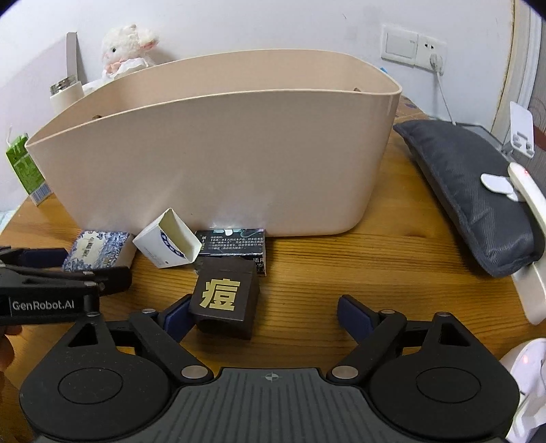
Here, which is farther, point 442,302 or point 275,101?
point 442,302

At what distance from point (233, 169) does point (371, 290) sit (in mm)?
121

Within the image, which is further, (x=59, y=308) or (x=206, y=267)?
(x=206, y=267)

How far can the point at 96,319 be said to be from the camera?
0.076 m

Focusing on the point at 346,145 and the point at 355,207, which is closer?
the point at 346,145

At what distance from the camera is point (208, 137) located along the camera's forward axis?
4.70 inches

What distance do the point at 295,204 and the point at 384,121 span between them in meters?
0.075

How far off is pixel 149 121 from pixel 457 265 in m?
0.243

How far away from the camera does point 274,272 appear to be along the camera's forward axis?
0.590 feet

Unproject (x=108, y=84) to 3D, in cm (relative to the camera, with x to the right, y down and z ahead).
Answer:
(-20.3, -19.3, 22.5)

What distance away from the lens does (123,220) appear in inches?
6.90

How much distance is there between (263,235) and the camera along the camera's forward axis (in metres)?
0.174

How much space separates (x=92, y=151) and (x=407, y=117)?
48.3cm

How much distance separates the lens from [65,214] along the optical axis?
0.802 ft

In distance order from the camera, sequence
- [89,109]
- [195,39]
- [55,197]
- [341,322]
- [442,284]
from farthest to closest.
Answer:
1. [195,39]
2. [55,197]
3. [89,109]
4. [442,284]
5. [341,322]

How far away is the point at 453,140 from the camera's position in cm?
21.6

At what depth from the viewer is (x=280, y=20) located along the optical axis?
398 mm

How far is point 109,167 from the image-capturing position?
133mm

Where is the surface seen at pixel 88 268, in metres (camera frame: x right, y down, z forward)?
(-0.141, 0.022, 0.161)

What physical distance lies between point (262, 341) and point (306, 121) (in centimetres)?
12.6

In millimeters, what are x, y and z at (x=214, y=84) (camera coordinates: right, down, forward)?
(-69, -190, 265)

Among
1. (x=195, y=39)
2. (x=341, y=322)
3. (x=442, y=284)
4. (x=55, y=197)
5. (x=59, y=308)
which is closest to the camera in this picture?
(x=59, y=308)

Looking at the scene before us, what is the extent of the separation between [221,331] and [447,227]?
217 millimetres
